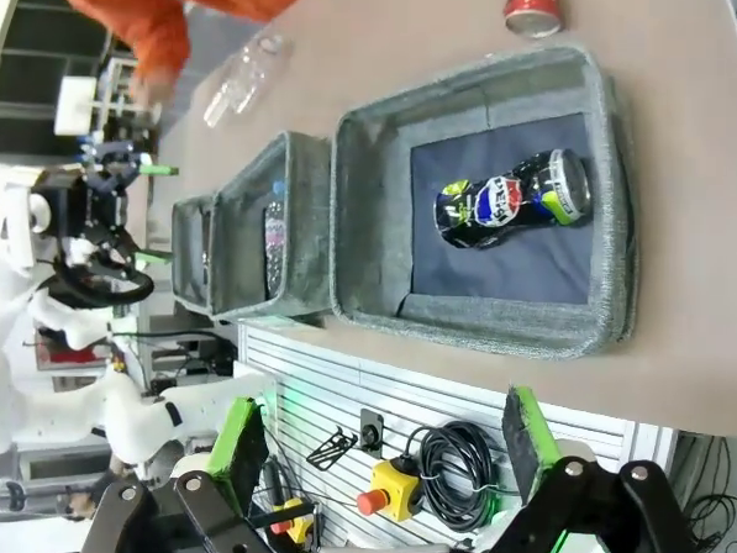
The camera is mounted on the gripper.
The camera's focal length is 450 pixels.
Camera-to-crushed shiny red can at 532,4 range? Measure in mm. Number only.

320

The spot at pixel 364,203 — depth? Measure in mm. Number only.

490

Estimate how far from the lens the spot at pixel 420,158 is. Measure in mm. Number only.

471

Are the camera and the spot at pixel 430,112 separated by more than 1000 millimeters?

no

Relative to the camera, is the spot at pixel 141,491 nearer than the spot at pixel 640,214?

yes

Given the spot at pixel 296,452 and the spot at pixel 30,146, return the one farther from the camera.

spot at pixel 30,146

